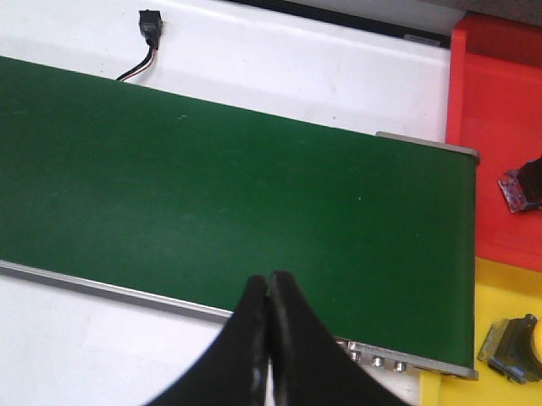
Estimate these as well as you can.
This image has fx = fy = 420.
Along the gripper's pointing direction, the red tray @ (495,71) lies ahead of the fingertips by 0.351 metres.
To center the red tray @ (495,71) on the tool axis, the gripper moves 0.227 metres to the right and 0.037 metres up.
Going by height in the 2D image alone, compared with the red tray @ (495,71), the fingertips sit lower.
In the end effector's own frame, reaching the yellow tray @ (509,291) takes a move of 0.189 metres to the right, 0.121 metres down and 0.192 metres forward.
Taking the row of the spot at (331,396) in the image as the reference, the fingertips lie above it.
